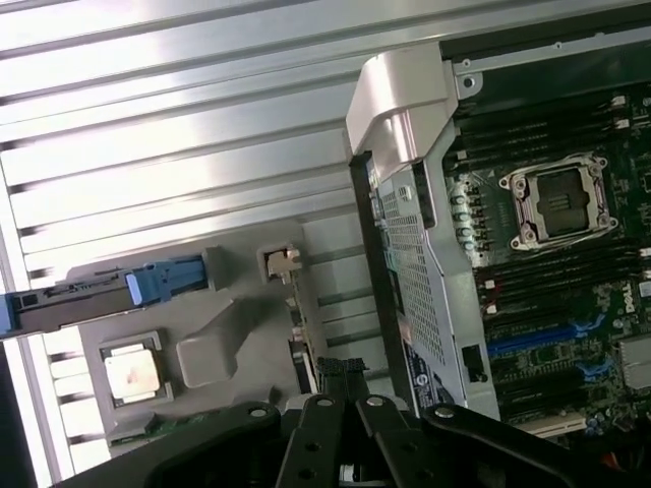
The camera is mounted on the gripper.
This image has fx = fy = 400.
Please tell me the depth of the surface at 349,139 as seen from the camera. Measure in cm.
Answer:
Roughly 33.6 cm
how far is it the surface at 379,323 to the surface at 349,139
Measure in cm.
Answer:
Roughly 17.1 cm
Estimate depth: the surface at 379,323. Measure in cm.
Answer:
Roughly 38.0 cm
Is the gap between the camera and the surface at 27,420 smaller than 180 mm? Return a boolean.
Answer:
False
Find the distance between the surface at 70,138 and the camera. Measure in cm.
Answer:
Roughly 36.5 cm
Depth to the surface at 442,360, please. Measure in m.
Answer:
Roughly 0.240 m
